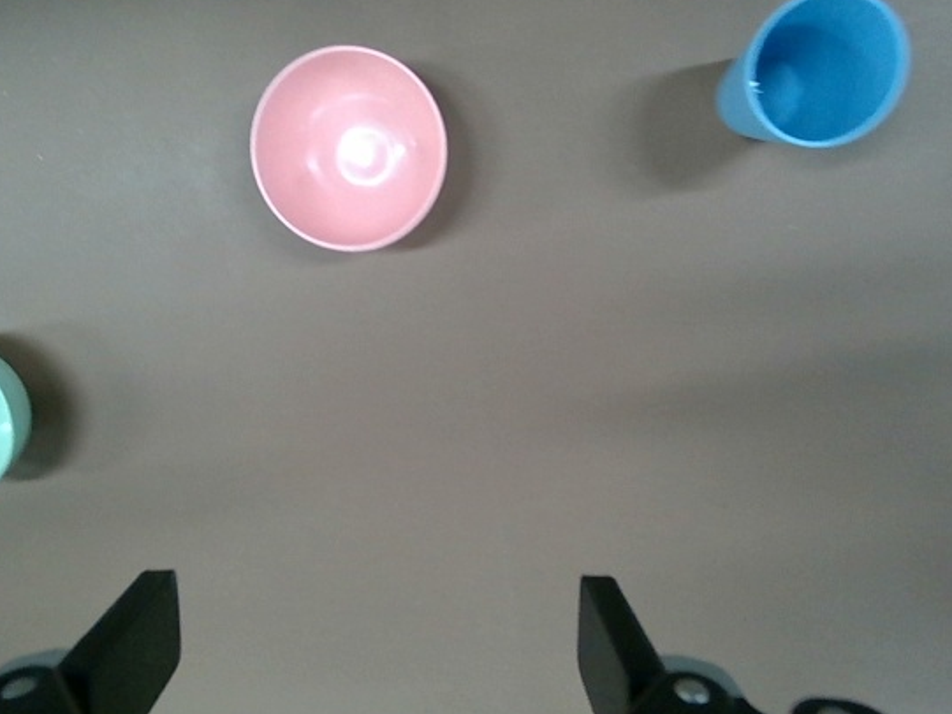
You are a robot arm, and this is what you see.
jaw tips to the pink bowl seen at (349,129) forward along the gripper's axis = 0.36 m
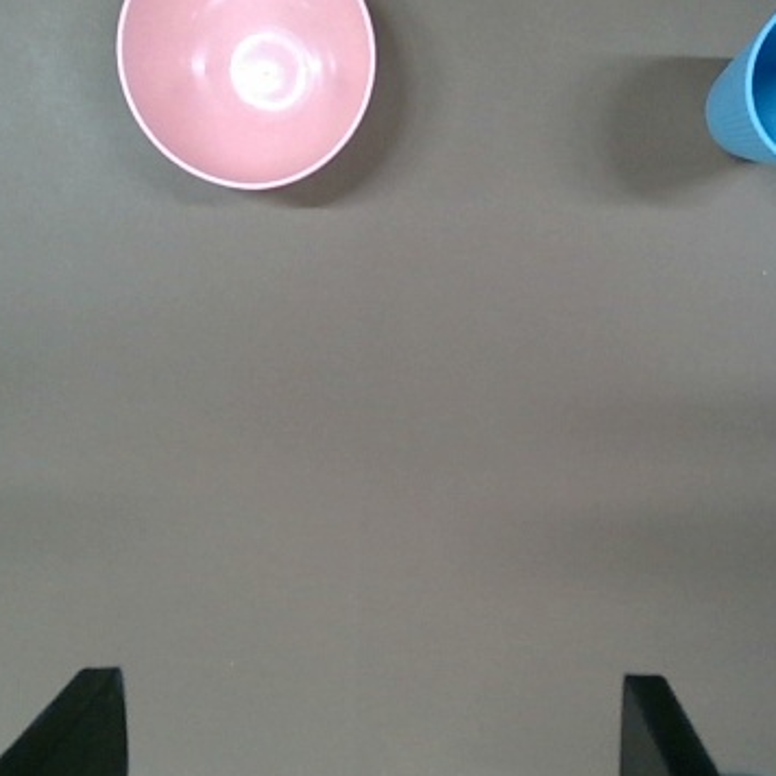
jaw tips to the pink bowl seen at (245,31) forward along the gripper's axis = 0.34 m
